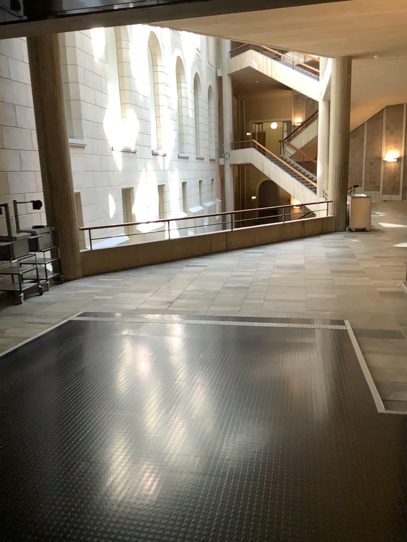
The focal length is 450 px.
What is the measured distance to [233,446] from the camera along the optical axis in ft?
9.14

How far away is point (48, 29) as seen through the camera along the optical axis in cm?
327

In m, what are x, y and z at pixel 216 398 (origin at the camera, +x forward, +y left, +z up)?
(3.48, -0.11, -1.03)

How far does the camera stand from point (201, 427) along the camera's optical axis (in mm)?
3037

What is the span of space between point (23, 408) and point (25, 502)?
113 cm

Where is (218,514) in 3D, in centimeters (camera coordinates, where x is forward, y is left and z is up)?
(220, -8, -122)

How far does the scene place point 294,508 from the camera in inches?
87.6

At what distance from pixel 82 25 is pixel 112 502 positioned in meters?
3.19

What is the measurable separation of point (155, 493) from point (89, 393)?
136 cm

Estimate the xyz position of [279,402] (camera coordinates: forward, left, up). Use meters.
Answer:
(3.37, -0.58, -1.03)

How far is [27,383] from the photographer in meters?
3.74

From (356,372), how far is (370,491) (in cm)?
166

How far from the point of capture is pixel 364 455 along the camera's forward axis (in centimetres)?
266

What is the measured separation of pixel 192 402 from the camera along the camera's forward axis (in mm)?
3418

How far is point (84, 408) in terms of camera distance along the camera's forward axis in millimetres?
3311

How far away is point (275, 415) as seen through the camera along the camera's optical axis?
3.17 m
